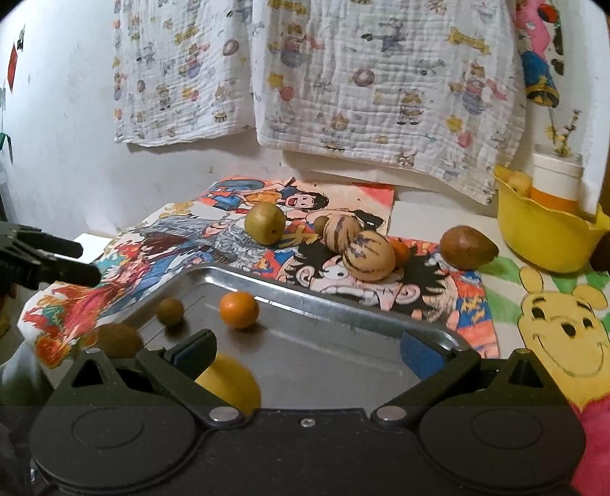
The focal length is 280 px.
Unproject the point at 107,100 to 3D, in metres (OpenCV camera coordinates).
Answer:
(-0.626, -0.503, 0.611)

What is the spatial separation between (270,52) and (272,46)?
1.3 centimetres

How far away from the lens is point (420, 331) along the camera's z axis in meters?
0.221

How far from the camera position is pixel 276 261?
1.127ft

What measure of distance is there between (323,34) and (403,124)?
0.210m

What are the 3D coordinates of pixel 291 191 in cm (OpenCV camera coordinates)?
(-3.4, -13.7, 53.8)

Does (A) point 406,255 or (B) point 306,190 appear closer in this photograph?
(A) point 406,255

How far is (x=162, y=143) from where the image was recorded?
61.5 cm

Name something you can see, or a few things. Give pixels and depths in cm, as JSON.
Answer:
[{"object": "kiwi", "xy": [114, 339], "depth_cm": 16.8}, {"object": "small brown fruit", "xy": [170, 311], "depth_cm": 23.8}, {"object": "yellow lemon", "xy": [228, 381], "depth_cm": 14.3}, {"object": "yellow bowl", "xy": [545, 237], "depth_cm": 26.5}, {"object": "green pear", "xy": [264, 222], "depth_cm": 34.5}, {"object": "metal tray", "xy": [343, 316], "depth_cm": 24.9}]

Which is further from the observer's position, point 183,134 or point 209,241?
point 183,134

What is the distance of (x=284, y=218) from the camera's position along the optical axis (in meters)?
0.363

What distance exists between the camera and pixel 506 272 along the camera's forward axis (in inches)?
11.99

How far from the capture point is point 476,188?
411 millimetres

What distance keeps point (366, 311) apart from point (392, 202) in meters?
0.299

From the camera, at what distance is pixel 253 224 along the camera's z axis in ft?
1.155

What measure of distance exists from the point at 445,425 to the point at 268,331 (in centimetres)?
21.0

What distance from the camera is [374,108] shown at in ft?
1.355

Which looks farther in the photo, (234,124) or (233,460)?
(234,124)
